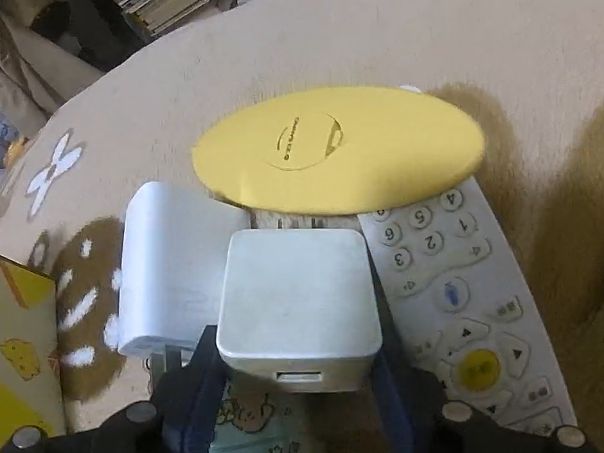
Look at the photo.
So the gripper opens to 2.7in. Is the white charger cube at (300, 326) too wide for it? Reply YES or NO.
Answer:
NO
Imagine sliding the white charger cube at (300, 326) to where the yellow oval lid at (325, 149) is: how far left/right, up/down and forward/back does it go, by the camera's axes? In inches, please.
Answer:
right by 0.4in, up by 2.2in, forward by 1.5in
